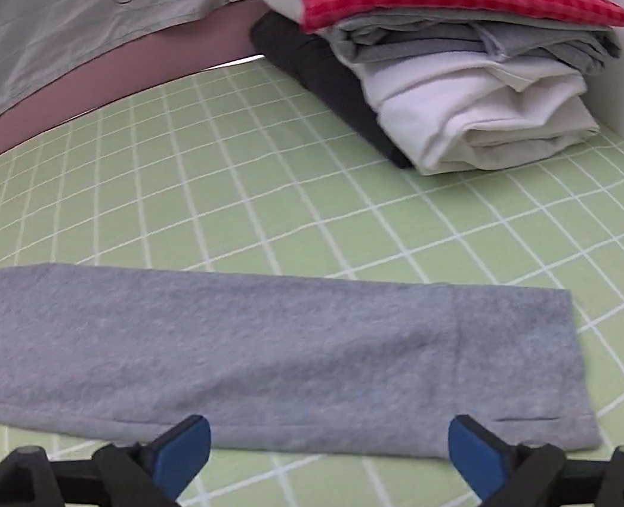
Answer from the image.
Q1. I want to know how far the point at <491, 213> is from the camera.
(A) 28.7 centimeters
(B) 50.5 centimeters
(C) 16.3 centimeters
A1. (A) 28.7 centimeters

Q2. What is the distance between the camera and the point at <71, 62>?
(A) 43.8 centimeters
(B) 21.7 centimeters
A2. (A) 43.8 centimeters

Q3. In terms of distance to the camera, which is greater: the point at <320, 56> or the point at <370, 481>?
(A) the point at <370, 481>
(B) the point at <320, 56>
A3. (B) the point at <320, 56>

Q4. The point at <235, 401> is how far from the point at <370, 481>?
(A) 7.4 centimeters
(B) 14.1 centimeters
A4. (A) 7.4 centimeters

Q5. What's the camera depth reading for the point at <235, 401>?
(A) 12.5 centimeters
(B) 20.1 centimeters
A5. (B) 20.1 centimeters

Q6. What's the spatial distance between the point at <491, 213> and the point at <541, 89>?
(A) 23.6 centimeters
(B) 49.0 centimeters
(C) 11.3 centimeters
(D) 5.4 centimeters
A6. (C) 11.3 centimeters

Q7. How far does the camera sit from the point at <500, 300>?
(A) 42.8 centimeters
(B) 11.8 centimeters
(C) 22.5 centimeters
(D) 81.2 centimeters
A7. (C) 22.5 centimeters

